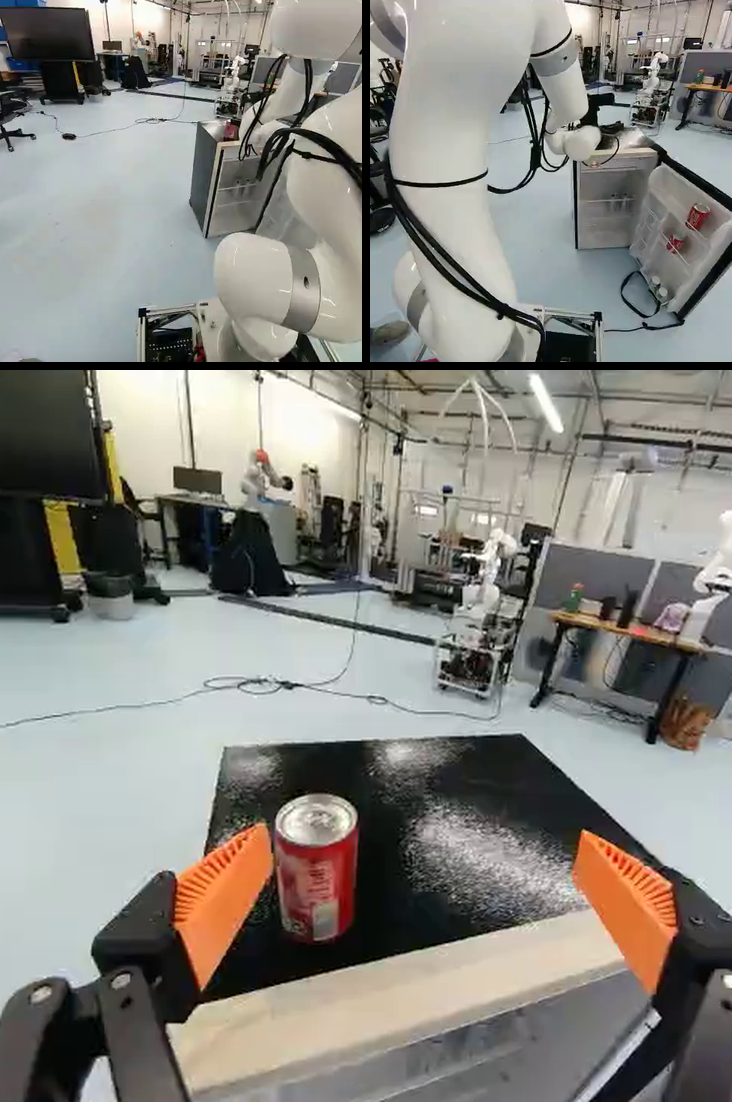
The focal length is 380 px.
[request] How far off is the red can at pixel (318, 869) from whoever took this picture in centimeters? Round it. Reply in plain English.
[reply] It's about 30 centimetres away.
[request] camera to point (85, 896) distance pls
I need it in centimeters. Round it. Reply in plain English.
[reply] 125 centimetres from the camera.
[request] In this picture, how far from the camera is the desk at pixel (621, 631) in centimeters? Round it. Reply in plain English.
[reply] Its depth is about 246 centimetres.
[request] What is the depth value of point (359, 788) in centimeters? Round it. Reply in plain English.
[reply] It's about 49 centimetres away.
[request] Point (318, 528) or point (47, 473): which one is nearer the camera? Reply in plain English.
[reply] Point (47, 473), I think.
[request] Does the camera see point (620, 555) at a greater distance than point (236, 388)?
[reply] no
